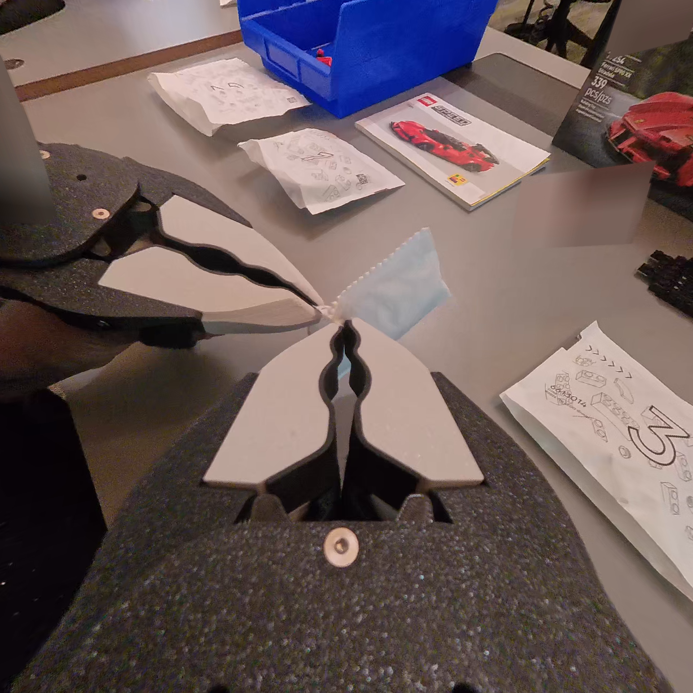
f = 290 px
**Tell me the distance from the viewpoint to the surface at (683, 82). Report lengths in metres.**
~0.247 metres.

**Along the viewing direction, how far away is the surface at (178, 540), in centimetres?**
~5.4 centimetres.

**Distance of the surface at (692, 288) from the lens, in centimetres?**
~24.5 centimetres.

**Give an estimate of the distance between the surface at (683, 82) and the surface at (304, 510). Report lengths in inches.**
~17.9 inches.

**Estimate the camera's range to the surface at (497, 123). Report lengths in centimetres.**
~37.3 centimetres.

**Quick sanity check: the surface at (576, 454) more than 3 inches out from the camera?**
Yep.

